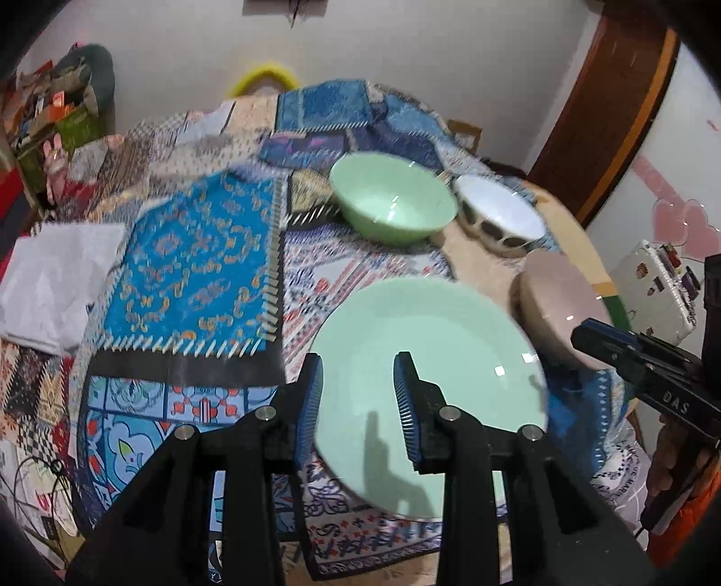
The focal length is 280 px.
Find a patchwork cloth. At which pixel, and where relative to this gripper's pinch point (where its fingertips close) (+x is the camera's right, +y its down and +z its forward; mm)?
[194,270], offset (-164, -56, 106)

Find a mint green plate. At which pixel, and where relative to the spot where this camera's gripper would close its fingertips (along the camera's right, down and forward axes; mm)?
(428, 360), offset (52, 19, 74)

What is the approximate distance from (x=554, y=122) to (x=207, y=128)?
240.9cm

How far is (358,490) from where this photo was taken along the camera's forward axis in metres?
0.132

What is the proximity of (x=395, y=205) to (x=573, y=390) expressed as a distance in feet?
0.998

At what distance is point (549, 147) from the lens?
1670 millimetres

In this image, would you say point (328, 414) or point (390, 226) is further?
point (390, 226)

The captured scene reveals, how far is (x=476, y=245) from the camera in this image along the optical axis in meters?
0.325

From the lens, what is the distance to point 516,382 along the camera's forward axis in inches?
7.70

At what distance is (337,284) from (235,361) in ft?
0.364

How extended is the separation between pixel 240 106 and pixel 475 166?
66.3 centimetres

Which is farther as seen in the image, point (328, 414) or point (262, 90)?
point (262, 90)

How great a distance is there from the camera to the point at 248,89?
42.53 inches

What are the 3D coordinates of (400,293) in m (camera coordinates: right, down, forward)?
(0.032, 0.002, 0.225)

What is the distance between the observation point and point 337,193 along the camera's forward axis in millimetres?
256

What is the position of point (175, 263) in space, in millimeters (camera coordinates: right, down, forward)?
(-189, -28, 235)

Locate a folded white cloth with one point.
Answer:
[59, 280]

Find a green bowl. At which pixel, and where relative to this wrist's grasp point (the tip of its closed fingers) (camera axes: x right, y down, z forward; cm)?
(392, 203), offset (4.0, -14.8, 21.1)

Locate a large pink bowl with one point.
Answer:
(559, 297)

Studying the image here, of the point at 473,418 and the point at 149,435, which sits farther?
the point at 149,435

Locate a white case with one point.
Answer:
(653, 288)

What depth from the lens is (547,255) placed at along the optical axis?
0.913ft

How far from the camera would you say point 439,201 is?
0.310 metres
